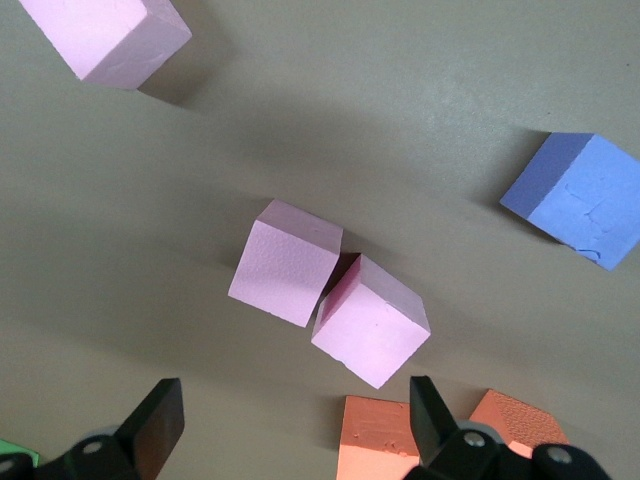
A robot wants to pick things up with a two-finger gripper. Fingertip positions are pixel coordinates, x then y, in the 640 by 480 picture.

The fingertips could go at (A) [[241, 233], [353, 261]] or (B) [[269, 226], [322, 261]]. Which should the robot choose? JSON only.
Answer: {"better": "A", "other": "too_narrow"}

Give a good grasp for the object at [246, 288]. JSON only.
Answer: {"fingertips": [[240, 238], [340, 281]]}

